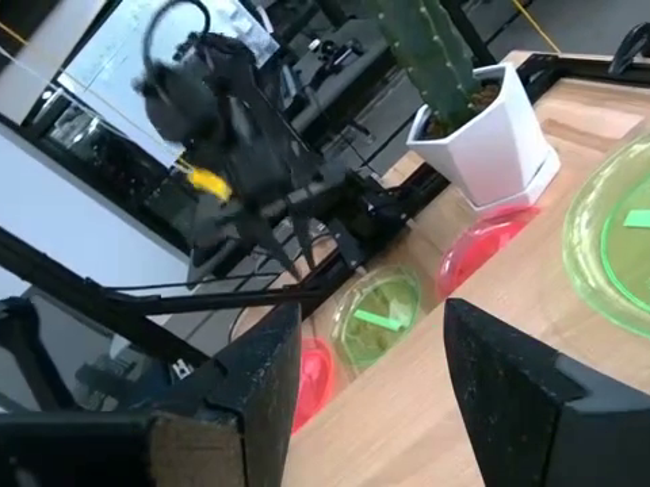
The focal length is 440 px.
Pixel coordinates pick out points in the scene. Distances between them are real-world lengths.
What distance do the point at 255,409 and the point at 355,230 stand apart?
0.629 metres

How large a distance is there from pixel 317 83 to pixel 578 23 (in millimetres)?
2103

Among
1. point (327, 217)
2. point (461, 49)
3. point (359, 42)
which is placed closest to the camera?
point (461, 49)

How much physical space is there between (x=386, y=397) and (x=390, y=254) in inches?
14.66

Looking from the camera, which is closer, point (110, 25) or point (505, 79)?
point (505, 79)

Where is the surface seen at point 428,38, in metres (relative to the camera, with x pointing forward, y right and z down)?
(0.446, 0.106, -0.210)

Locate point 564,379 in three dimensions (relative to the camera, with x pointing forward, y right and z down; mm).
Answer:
(65, 36, 21)

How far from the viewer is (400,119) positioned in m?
3.065

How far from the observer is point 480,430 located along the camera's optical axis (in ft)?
0.277

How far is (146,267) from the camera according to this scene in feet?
11.470

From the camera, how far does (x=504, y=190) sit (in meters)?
0.518

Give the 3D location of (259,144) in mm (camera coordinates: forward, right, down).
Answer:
(464, -69, -105)

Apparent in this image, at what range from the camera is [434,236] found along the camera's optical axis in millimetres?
620

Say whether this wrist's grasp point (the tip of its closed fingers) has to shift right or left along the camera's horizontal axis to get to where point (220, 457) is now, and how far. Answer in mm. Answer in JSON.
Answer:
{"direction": "left", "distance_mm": 25}

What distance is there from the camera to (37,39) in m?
2.910

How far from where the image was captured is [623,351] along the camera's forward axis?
216mm

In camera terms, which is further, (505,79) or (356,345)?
(356,345)

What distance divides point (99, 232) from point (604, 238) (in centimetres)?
362.7

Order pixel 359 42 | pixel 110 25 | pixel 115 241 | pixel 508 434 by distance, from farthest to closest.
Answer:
1. pixel 115 241
2. pixel 110 25
3. pixel 359 42
4. pixel 508 434

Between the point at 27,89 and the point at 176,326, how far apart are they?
3152mm

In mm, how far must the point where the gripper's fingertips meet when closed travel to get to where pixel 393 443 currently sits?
204

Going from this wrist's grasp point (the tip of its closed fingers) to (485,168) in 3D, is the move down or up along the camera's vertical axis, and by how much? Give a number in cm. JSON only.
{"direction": "up", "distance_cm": 10.5}

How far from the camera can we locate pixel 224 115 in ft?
1.453

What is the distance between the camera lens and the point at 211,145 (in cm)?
44.5

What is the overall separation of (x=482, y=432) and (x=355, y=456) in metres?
0.236

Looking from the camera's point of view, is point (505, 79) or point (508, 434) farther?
point (505, 79)

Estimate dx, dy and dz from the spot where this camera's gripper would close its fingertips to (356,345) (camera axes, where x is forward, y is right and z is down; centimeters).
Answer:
(48.1, 3.1, 11.9)
